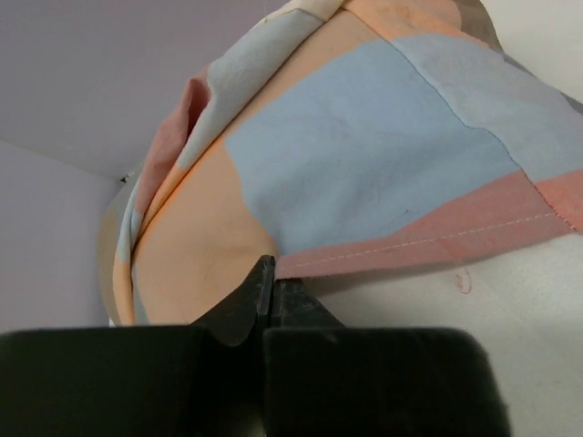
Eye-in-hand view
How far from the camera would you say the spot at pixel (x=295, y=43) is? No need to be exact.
18 cm.
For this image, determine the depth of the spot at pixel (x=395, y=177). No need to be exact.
14 cm.
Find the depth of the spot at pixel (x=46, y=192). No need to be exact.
54 cm.
